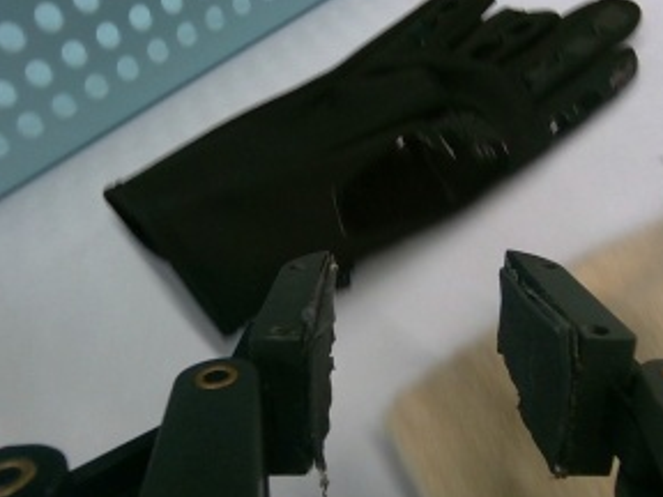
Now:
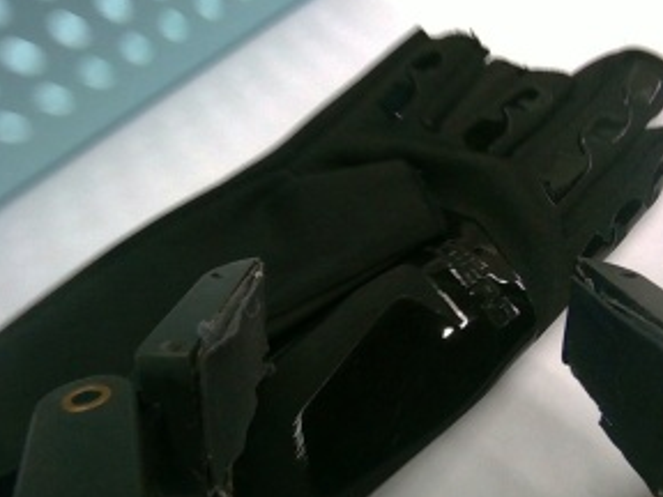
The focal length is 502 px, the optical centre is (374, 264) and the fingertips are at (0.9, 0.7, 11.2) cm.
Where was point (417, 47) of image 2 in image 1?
out of view
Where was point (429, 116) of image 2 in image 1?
[446, 42]
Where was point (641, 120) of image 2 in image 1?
[607, 42]
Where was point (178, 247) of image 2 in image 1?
[267, 123]
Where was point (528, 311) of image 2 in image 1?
[504, 158]
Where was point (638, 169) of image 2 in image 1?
[601, 72]
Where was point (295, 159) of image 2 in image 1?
[349, 73]
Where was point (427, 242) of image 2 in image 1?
[435, 110]
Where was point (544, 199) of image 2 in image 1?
[524, 90]
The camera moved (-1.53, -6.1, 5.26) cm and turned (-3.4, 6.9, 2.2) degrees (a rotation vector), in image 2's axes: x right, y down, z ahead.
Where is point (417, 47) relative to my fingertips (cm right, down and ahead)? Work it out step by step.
In image 1: out of view, so can't triangulate
Depth: about 16.9 cm
Right of the camera = (x - centre x) * depth / focal length = (417 - 374) * 16.9 / 502 = 1.4 cm
Down from the camera = (y - centre y) * depth / focal length = (47 - 264) * 16.9 / 502 = -7.3 cm
Offset = (right, down, depth) - fingertips = (1.4, -7.3, 16.9) - (0.9, 0.7, 11.2) = (0.5, -8.0, 5.7) cm
Between the fingers? no
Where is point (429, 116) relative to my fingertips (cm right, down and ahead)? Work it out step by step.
In image 1: (446, 42)
Lens distortion: small
Without the rotation = (446, 42) rotated by (3.4, -6.9, -2.2) degrees = (377, 6)
Disparity in y = 6 - 116 = -110 px
Pixels from centre = 6 - 264 = -258 px
Depth = (focal length * move down - pixels from centre * move ahead) / disparity = (502 * (-6.1) - (-258) * 5.26) / (-110) = (-3062.2 - (-1357.08)) / (-110) = -1705.12 / (-110) = 15.5 cm
Right of the camera = (x - centre x) * depth / focal length = (429 - 374) * 15.5 / 502 = 1.7 cm
Down from the camera = (y - centre y) * depth / focal length = (116 - 264) * 15.5 / 502 = -4.6 cm
Offset = (right, down, depth) - fingertips = (1.7, -4.6, 15.5) - (0.9, 0.7, 11.2) = (0.8, -5.3, 4.3) cm
Between the fingers? no
